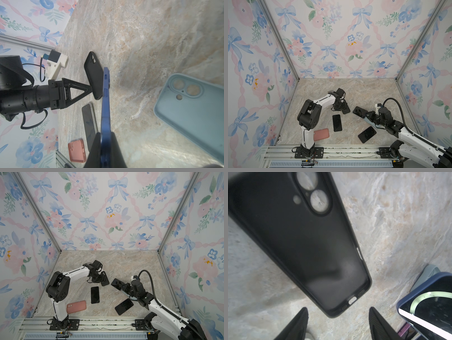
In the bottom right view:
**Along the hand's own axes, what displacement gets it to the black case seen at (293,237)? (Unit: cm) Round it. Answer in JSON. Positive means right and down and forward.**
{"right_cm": -4, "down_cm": -7, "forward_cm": 2}

